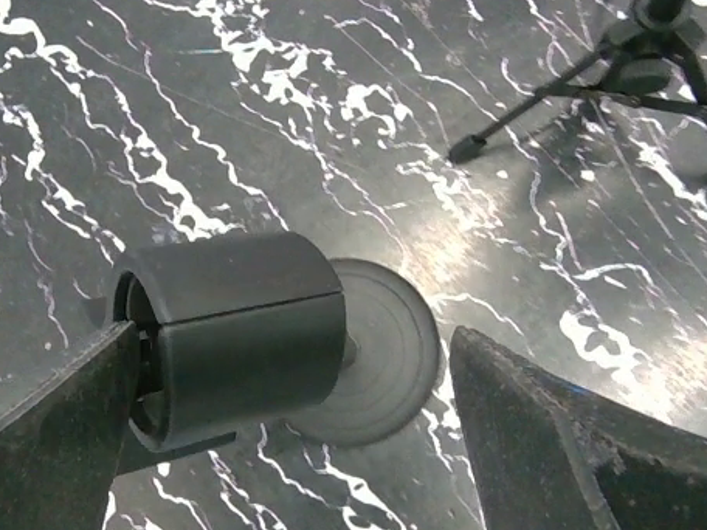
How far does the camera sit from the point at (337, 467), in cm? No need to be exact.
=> 36
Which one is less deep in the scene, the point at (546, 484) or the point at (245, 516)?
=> point at (546, 484)
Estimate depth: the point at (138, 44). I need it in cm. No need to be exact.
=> 41
